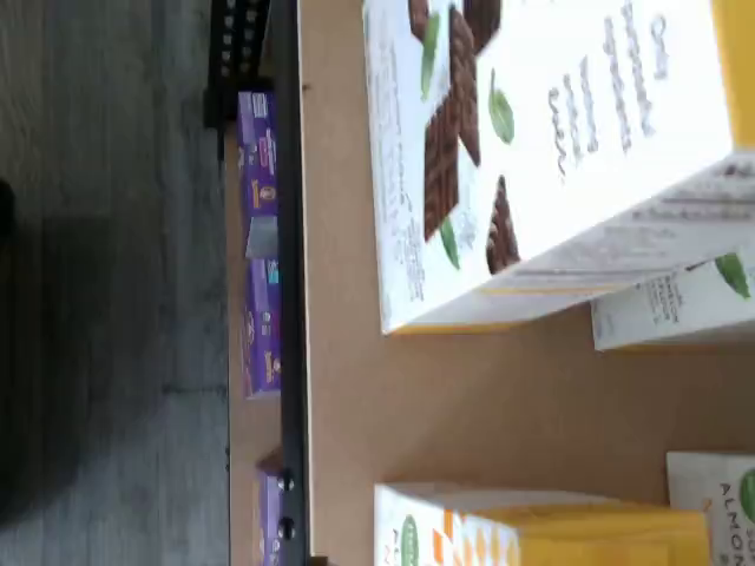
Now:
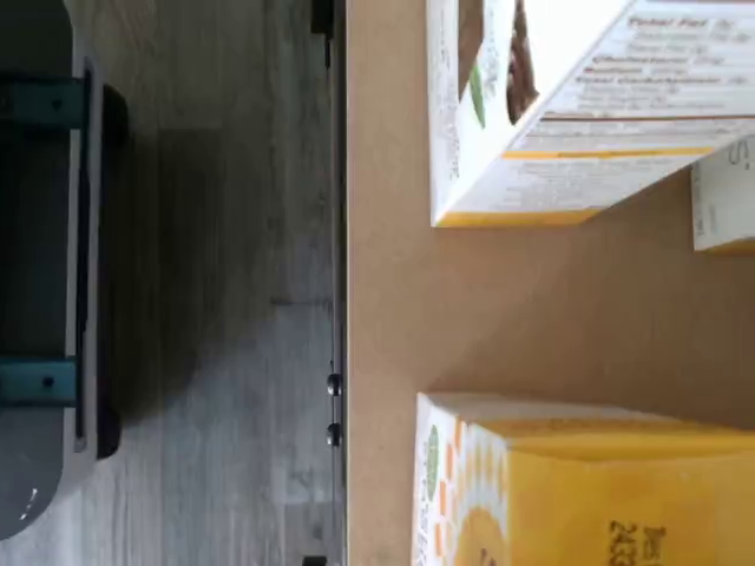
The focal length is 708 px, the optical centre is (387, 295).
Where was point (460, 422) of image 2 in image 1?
[450, 513]
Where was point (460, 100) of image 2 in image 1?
[427, 241]
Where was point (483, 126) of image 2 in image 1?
[457, 268]
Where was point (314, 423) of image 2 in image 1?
[207, 515]
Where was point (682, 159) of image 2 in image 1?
[600, 293]
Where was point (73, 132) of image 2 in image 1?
out of view
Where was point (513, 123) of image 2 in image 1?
[493, 272]
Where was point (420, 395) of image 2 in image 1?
[379, 486]
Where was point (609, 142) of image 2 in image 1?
[557, 284]
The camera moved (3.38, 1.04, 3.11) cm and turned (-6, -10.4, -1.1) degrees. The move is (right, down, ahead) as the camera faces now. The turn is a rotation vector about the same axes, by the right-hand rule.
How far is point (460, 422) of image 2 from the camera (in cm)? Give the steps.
Match in image 1: (450, 513)
Lens distortion: small
Corrected for the turn = (450, 513) rotated by (6, 10.4, 1.1) degrees = (576, 442)
Parallax in x = 576 − 460 = 116 px
Pixels from centre = 576 − 387 = 189 px
Depth = (focal length × move right − pixels from centre × move ahead) / parallax = (708 × 3.38 − 189 × 3.11) / 116 = (2393.04 − 587.79) / 116 = 1805.25 / 116 = 15.6 cm
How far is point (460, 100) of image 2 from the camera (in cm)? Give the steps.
Match in image 1: (427, 241)
Lens distortion: small
Corrected for the turn = (427, 241) rotated by (6, 10.4, 1.1) degrees = (562, 165)
Parallax in x = 562 − 460 = 102 px
Pixels from centre = 562 − 387 = 175 px
Depth = (focal length × move right − pixels from centre × move ahead) / parallax = (708 × 3.38 − 175 × 3.11) / 102 = (2393.04 − 544.25) / 102 = 1848.79 / 102 = 18.1 cm
